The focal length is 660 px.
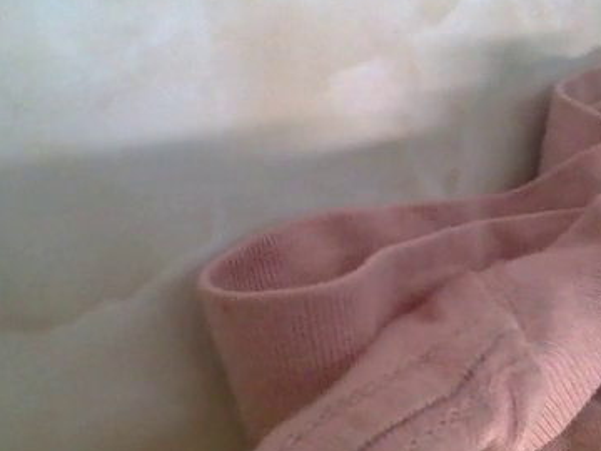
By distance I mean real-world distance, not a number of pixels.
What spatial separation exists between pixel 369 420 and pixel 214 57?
49 millimetres

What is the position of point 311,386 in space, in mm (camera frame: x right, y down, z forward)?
(1, 20, 80)

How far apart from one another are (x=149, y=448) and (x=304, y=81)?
0.05 m

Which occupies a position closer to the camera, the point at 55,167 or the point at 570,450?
the point at 55,167

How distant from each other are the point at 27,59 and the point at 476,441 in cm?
6.2

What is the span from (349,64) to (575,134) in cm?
4.9

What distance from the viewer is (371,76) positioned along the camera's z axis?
0.339 feet

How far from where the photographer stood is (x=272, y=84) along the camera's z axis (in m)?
0.09

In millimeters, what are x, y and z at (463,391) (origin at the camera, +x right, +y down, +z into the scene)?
(18, 18, 69)

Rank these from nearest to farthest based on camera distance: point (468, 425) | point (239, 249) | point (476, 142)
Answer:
point (468, 425), point (239, 249), point (476, 142)

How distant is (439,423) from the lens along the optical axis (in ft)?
0.21

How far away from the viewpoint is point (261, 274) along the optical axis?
0.285 ft

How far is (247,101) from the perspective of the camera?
89 millimetres

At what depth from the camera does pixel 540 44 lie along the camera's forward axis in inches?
5.20

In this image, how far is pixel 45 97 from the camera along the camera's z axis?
0.240ft

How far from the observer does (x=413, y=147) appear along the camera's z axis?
4.31 inches

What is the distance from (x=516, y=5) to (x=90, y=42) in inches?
3.34

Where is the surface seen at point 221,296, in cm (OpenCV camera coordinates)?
(-0.9, 0.9, 7.9)

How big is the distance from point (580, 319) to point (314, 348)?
3.4cm

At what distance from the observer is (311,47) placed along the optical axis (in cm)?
9.6

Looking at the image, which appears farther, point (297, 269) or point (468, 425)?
point (297, 269)

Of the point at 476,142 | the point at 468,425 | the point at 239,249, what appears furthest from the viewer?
the point at 476,142
